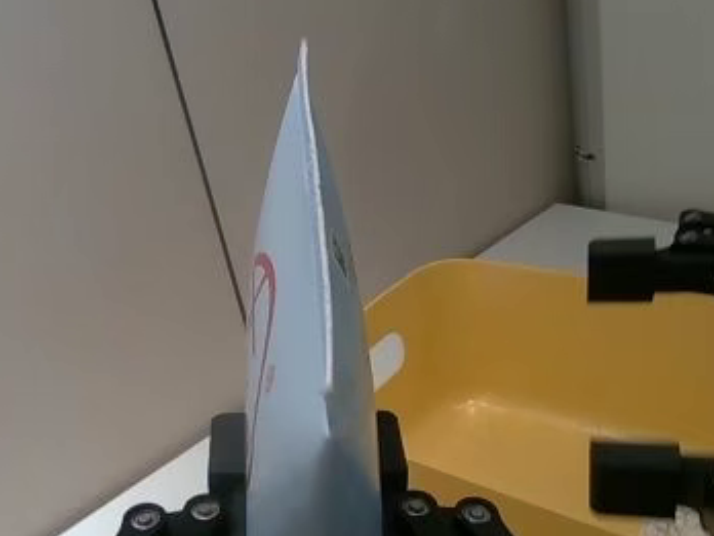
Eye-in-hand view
Is the spot at pixel column 544, row 50 farther from the camera than the spot at pixel column 103, row 493? Yes
How far from the camera would you say the spot at pixel column 66, row 436 is (cm)? Digits only. 56
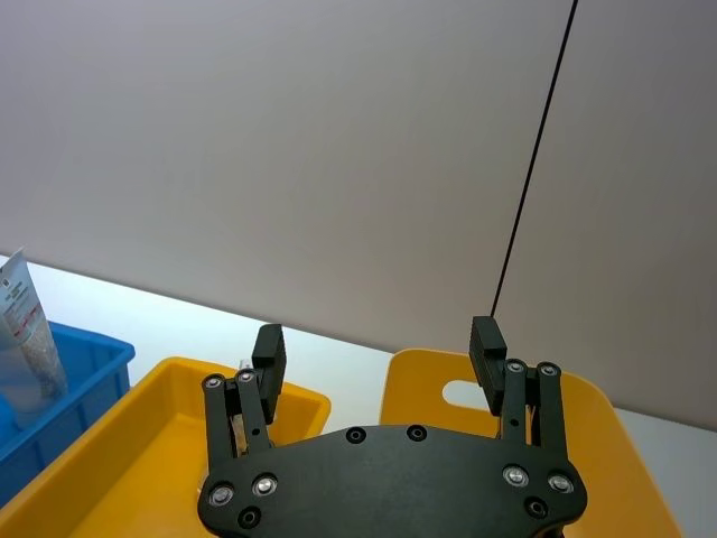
Is the spot at pixel column 469, row 64 farther from the camera than the spot at pixel column 608, row 373? No
How far from the camera would you say the spot at pixel column 95, row 418 is (cm)? Digits only. 42
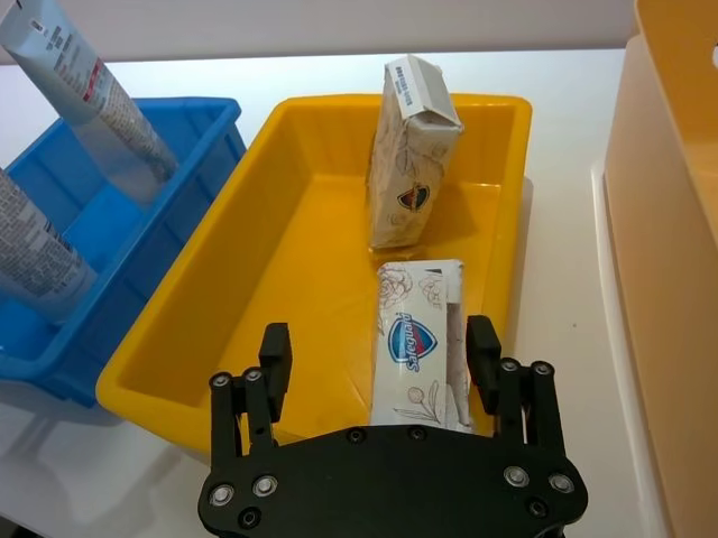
Is the spot at pixel column 395, row 20 farther from the camera than the spot at pixel column 192, row 501? Yes
How far from the camera would you say the spot at pixel column 500, row 411 is (cm)? Digits only. 14
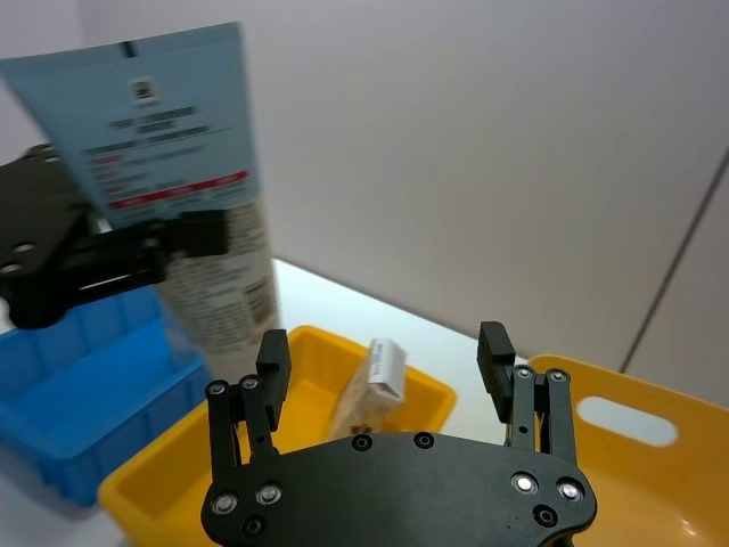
Is the spot at pixel column 207, row 476 farther from the camera than the spot at pixel column 542, row 389? Yes
How far from the camera would you say the spot at pixel column 273, row 117 is (cm)? Digits only. 62
